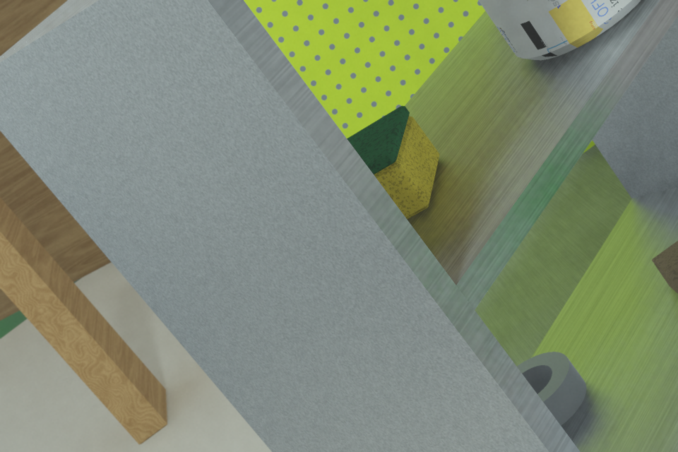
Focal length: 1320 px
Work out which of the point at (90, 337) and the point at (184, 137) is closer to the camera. point at (184, 137)
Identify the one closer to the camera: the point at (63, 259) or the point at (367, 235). point at (367, 235)
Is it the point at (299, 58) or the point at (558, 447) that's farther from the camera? point at (299, 58)
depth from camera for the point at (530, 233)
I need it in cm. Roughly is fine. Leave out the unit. 103
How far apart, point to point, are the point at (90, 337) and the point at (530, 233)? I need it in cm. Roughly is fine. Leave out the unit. 219
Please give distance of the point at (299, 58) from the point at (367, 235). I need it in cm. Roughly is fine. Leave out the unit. 53
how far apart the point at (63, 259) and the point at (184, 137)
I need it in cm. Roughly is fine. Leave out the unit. 446
